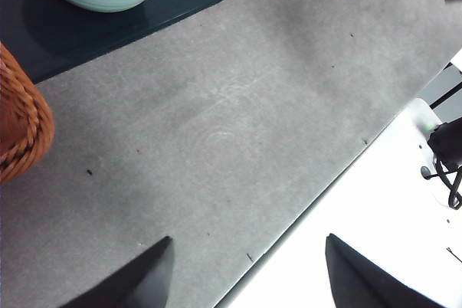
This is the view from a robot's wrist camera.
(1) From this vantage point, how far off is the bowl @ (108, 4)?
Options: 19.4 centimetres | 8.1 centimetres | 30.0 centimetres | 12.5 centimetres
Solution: 30.0 centimetres
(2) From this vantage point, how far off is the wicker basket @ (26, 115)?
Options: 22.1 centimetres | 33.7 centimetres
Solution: 22.1 centimetres
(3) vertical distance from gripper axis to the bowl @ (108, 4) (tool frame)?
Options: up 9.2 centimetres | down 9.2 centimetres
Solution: up 9.2 centimetres
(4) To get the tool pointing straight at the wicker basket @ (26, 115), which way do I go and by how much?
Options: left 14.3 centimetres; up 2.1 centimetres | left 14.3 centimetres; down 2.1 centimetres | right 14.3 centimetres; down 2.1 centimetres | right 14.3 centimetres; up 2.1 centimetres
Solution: left 14.3 centimetres; up 2.1 centimetres
